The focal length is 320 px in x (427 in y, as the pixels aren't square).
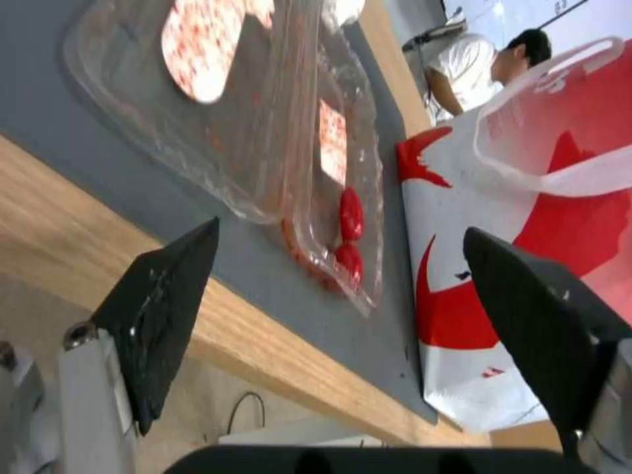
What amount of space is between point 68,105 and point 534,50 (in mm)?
2415

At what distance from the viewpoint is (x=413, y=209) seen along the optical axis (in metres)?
0.425

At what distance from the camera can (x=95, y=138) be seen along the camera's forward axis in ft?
0.396

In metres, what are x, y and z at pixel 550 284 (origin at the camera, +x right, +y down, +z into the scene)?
(0.063, 0.009, 0.085)

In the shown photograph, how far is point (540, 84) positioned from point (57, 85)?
0.407 metres

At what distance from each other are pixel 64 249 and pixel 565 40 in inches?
136.49

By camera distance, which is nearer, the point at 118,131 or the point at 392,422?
the point at 118,131

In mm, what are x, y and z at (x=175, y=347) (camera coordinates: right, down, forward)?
(-40, 24, 92)

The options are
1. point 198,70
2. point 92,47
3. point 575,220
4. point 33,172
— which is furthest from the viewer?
point 575,220

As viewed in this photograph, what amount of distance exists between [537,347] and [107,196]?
5.86 inches

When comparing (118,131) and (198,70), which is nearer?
(118,131)

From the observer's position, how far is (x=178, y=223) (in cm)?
14.3

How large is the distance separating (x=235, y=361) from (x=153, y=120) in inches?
3.67

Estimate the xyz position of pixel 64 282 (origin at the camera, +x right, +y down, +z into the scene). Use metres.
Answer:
(-0.086, 0.011, 0.108)

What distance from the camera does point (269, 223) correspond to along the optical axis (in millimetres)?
197

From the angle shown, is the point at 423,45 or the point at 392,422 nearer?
the point at 392,422

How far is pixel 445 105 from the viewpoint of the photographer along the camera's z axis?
187.0 centimetres

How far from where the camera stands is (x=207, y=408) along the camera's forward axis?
0.931 meters

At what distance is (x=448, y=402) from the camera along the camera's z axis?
351 mm

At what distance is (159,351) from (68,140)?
0.243 feet

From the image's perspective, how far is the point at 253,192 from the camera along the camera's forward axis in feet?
0.615

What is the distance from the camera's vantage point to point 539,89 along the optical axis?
334 millimetres

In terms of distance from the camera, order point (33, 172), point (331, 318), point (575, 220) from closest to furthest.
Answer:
point (33, 172) → point (331, 318) → point (575, 220)
